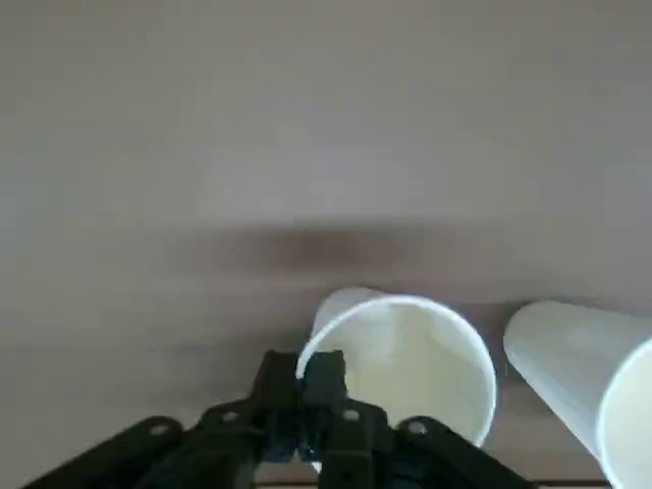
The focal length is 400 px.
Taking 140mm as the threshold, is pixel x=106, y=70 beyond it from the camera?
yes
Tell me how far into the scene pixel x=612, y=18 sits, measured from the camera.
241mm
Camera-to-pixel x=629, y=310 range?
257mm
How far is pixel x=554, y=33 from me, looking through this camera?
241mm
I'd like the distance from the camera to pixel x=33, y=376.
252mm
What's the spatial distance between pixel x=554, y=33 and pixel x=33, y=376?
395mm
